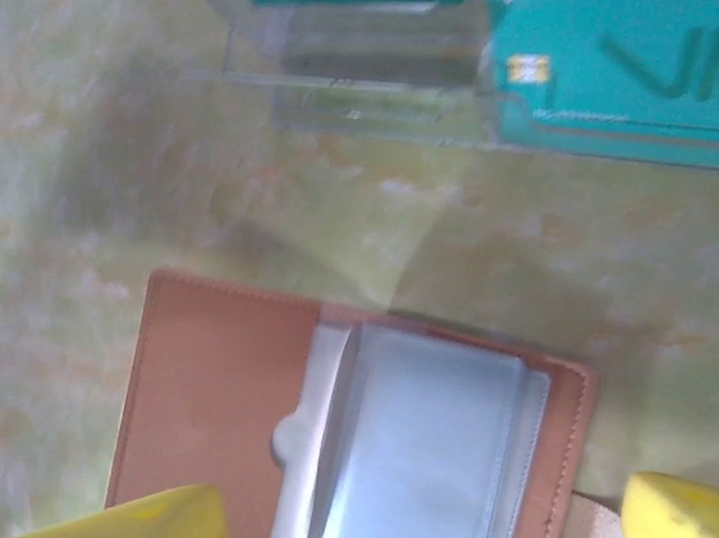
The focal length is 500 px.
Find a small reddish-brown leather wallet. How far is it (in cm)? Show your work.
Position in the image: (223, 348)
Endpoints: (127, 398), (567, 505)
Size in the image = sqrt((567 - 127)^2 + (505 - 398)^2) = 453 px
True size: about 15.3 cm
Depth = focal length * true size / size in the image = 500 * 15.3 / 453 = 16.9 cm
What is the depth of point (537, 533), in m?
0.162
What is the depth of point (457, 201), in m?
0.180
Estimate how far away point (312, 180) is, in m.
0.203
